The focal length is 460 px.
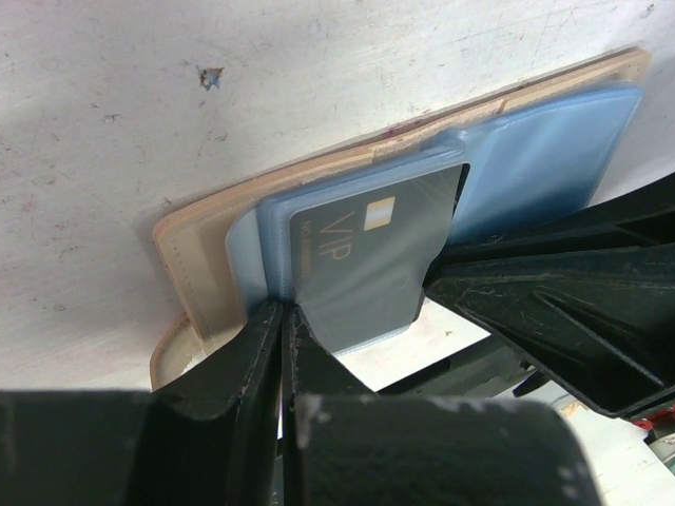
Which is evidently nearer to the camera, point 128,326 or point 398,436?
point 398,436

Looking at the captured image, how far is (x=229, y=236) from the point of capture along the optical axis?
0.375 feet

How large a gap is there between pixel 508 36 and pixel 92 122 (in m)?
0.10

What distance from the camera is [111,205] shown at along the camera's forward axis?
9.6cm

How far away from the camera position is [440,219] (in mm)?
147

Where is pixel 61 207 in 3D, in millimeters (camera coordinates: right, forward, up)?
(-58, 90, 10)

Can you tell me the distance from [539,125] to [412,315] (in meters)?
0.09

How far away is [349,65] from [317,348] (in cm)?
6.3

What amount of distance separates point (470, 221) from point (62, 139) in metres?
0.13

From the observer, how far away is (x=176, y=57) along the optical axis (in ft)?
0.27

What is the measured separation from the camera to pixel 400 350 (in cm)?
24.8

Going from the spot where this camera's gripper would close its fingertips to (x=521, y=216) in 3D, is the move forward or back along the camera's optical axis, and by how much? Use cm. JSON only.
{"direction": "forward", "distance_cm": 2.4}

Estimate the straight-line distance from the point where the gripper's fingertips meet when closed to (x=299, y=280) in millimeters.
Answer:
17

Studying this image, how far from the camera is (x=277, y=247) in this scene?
0.12 meters

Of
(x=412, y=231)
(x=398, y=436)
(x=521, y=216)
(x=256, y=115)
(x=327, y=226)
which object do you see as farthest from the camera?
(x=521, y=216)

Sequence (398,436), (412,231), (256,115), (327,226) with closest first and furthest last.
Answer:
(398,436), (256,115), (327,226), (412,231)

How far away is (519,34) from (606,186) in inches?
4.99

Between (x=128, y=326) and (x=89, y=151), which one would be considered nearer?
(x=89, y=151)

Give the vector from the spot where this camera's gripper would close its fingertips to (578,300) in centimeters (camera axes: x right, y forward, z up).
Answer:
(9.8, 1.0, 0.3)

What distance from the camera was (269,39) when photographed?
0.09m

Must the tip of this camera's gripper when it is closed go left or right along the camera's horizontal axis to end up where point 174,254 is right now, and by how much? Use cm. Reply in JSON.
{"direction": "left", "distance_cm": 2.2}

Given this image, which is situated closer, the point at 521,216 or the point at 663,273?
the point at 663,273

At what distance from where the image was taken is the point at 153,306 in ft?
0.41

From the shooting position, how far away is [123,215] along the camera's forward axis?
10.0 cm

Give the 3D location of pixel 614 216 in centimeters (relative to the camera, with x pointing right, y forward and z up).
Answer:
(9.3, 16.2, 1.2)

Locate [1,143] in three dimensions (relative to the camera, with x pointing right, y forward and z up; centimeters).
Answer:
(-6.0, 7.6, 1.9)

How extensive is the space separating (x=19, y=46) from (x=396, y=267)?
0.389 feet
